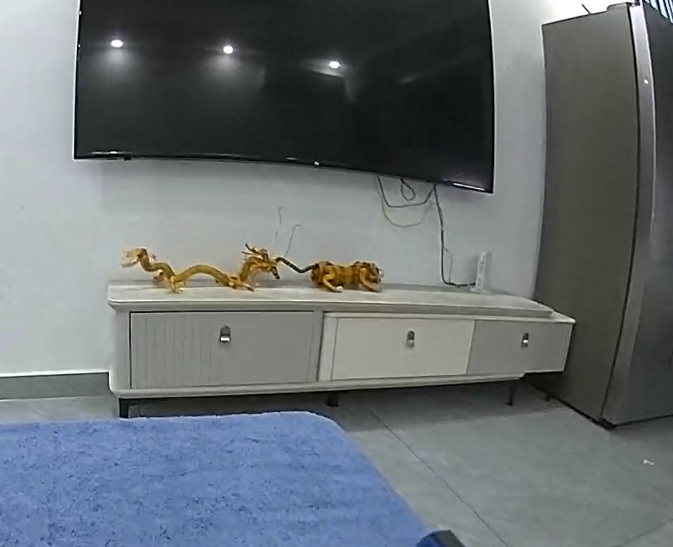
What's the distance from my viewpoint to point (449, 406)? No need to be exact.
1.9 metres
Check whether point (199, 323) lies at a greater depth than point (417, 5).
nope
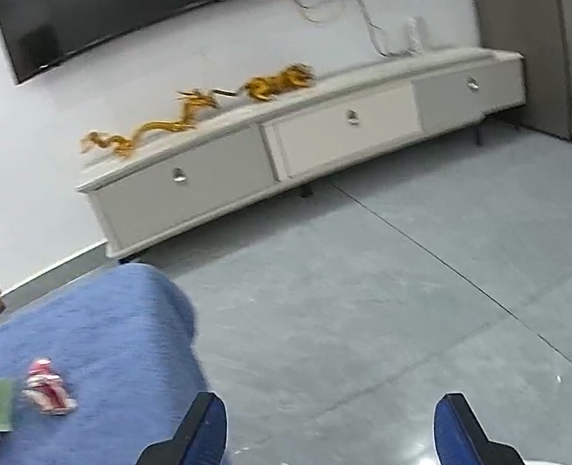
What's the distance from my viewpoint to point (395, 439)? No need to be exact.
0.7 metres
